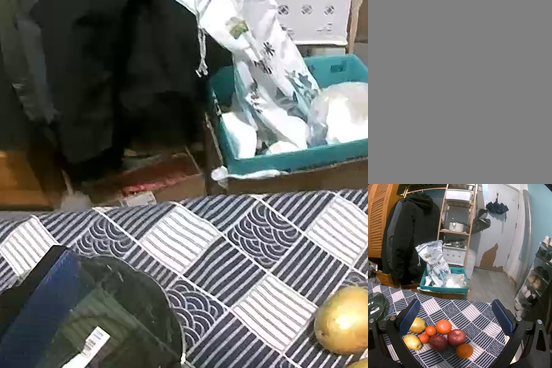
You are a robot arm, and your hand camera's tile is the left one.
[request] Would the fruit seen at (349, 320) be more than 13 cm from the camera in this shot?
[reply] Yes.
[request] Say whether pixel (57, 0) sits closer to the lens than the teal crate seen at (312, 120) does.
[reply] Yes.
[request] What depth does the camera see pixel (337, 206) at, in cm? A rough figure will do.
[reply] About 45 cm from the camera.
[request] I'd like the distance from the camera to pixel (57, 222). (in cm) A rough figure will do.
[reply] Depth: 49 cm.
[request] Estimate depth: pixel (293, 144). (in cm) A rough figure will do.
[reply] Its depth is about 63 cm.
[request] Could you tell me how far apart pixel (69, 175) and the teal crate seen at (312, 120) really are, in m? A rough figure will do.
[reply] About 0.68 m, straight-line.
